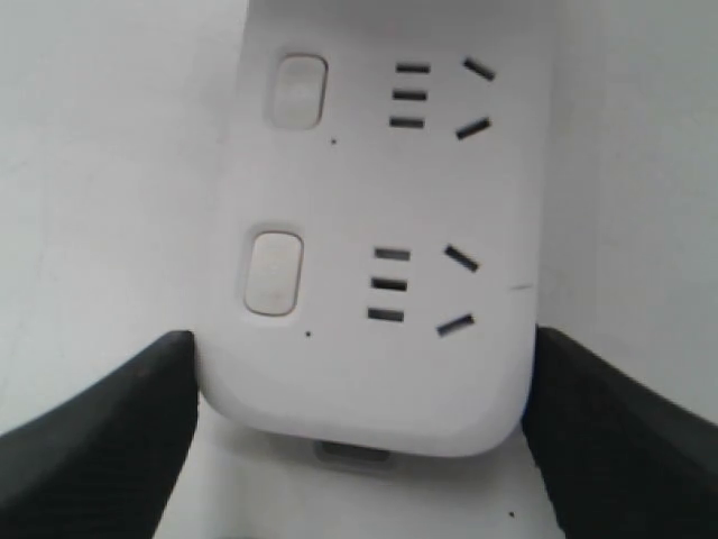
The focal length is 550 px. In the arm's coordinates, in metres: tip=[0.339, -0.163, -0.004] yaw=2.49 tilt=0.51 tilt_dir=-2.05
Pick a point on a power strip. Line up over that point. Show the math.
Power strip: pixel (381, 371)
Going straight down, the gripper lands at: (364, 391)
Offset right in the image ≈ 0.004 m
Offset up in the image ≈ 0.006 m
Image right, in the arm's axes = (cos(yaw), sin(yaw)) = (cos(2.49), sin(2.49)) = (-0.795, 0.606)
Image up, in the arm's axes = (-sin(yaw), cos(yaw)) = (-0.606, -0.795)
Move = offset right * image right + offset up * image up = 0.004 * (-0.795, 0.606) + 0.006 * (-0.606, -0.795) = (-0.007, -0.002) m
New position = tip + move = (0.339, -0.163) + (-0.007, -0.002) = (0.332, -0.165) m
Distance to move = sqrt((-0.007)^2 + (-0.002)^2) = 0.007 m
Lined up before moving (within 0.02 m)? 0.007 < 0.02, so yes
